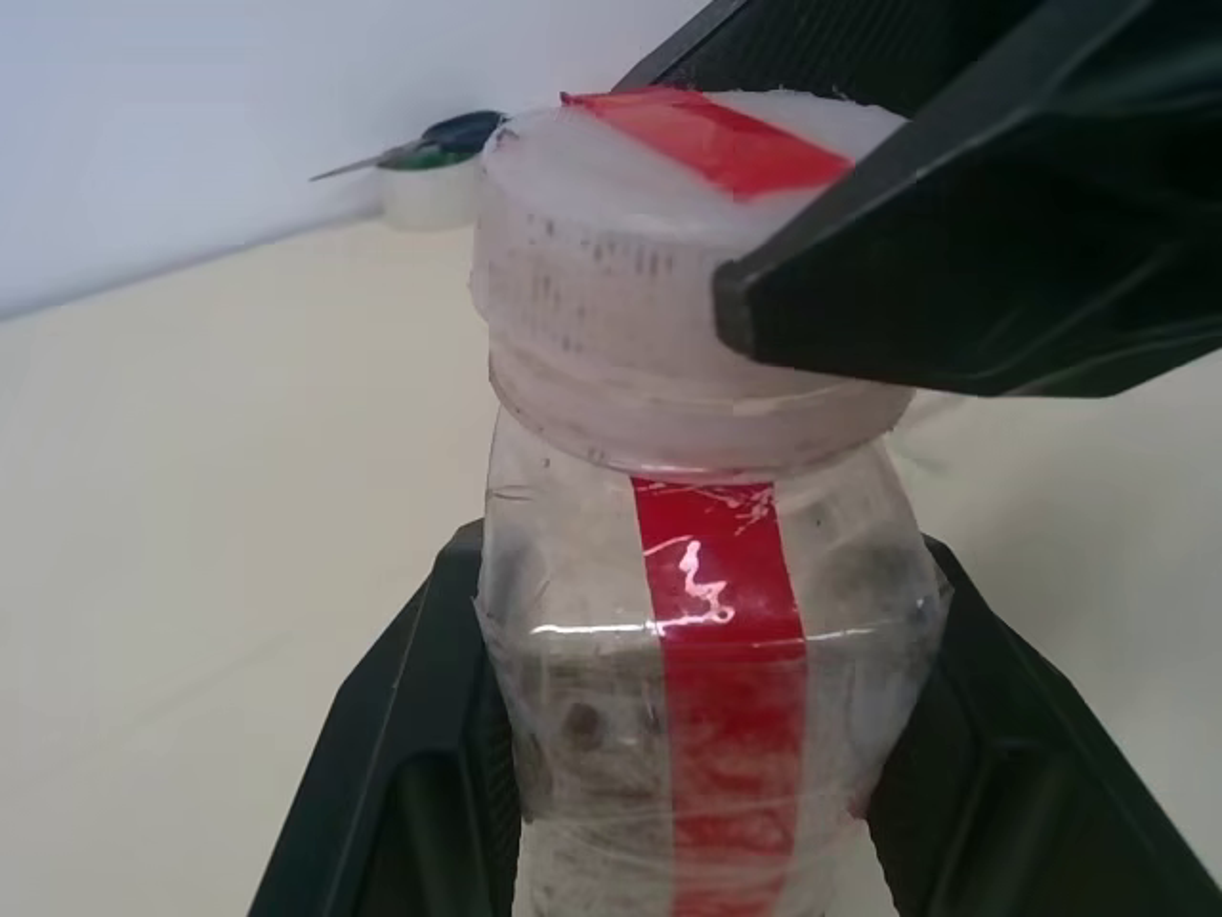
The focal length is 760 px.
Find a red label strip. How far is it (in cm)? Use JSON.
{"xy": [728, 619], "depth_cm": 5.7}
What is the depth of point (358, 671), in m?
0.07
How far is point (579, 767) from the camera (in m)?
0.06
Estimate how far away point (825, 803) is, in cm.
6.6
